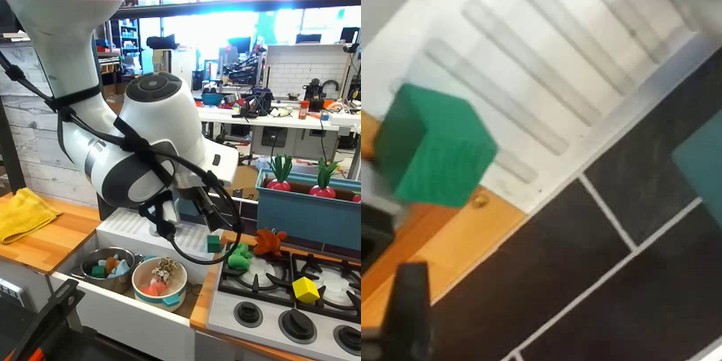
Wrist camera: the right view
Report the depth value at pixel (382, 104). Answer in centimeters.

22.4

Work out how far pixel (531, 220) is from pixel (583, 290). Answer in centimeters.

4.5

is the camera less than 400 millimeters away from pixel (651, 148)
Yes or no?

yes

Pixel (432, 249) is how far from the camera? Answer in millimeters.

282

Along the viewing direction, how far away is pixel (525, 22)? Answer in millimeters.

225

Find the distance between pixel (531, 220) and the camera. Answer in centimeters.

29.2

